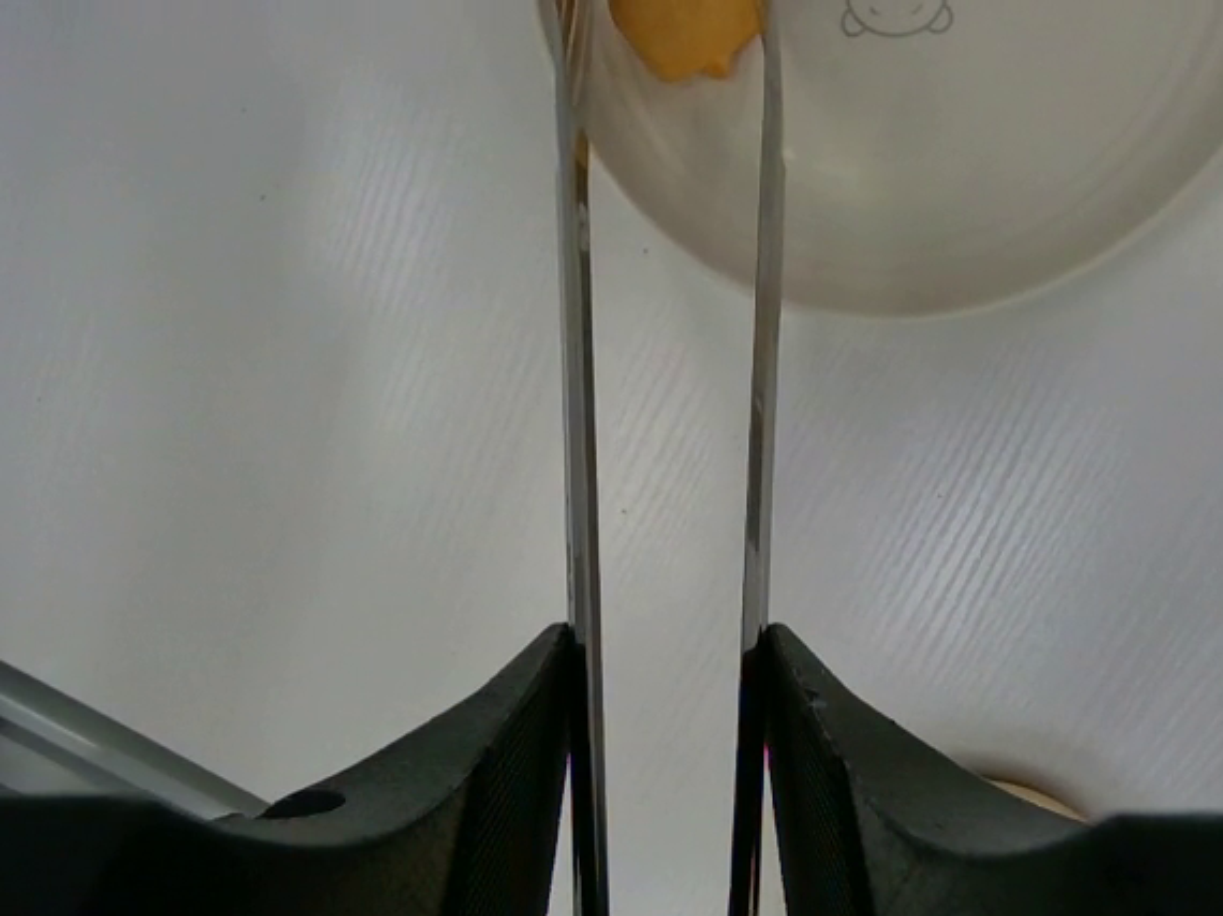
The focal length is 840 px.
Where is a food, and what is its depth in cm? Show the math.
Pixel: (681, 33)
Endpoints: (627, 41), (752, 41)
Span in the image = 752 - 627 = 125 px
Physical span: about 3.3 cm
Distance = focal length * physical span / span in the image = 840 * 3.3 / 125 = 22.2 cm
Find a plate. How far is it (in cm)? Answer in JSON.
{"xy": [1009, 194], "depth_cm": 23.6}
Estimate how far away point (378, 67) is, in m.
0.253
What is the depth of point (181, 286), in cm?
27.8
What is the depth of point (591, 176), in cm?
25.3
